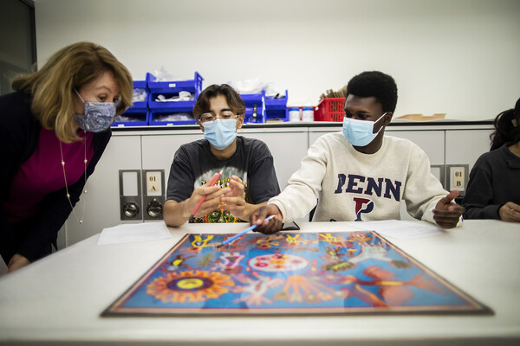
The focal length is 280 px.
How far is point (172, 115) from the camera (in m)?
2.10
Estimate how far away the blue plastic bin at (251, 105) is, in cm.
211.1
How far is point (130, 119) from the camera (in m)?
2.12
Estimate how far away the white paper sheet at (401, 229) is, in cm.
90.2
